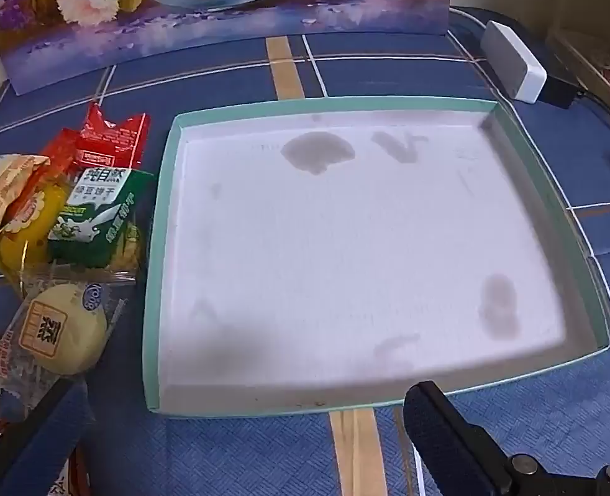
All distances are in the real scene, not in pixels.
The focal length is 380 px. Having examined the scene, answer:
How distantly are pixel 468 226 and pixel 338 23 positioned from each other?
303 millimetres

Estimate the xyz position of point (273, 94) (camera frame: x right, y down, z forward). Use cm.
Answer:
(-2.7, -14.9, 35.0)

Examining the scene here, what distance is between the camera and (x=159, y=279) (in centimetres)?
22.0

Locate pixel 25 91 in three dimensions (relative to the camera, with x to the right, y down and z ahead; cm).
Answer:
(-37.2, -22.8, 38.9)

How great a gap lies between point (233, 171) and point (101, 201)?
107 mm

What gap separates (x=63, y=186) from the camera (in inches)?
9.83

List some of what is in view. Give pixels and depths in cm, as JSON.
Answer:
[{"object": "teal-rimmed white tray", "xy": [360, 261], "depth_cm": 25.2}, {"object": "white box", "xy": [515, 59], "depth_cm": 33.9}]

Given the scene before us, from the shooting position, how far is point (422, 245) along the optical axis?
10.20 inches

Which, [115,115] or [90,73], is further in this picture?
[90,73]

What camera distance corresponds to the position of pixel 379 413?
203 millimetres

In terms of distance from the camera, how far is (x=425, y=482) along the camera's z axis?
7.11 inches

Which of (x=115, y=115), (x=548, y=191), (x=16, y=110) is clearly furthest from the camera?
(x=16, y=110)

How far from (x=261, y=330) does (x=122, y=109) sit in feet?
0.926

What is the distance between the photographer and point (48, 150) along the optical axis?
31.0 cm

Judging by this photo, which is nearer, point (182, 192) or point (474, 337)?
point (474, 337)

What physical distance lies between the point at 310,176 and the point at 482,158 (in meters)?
0.157

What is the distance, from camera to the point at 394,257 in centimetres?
25.4

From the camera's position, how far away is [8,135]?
1.133 ft
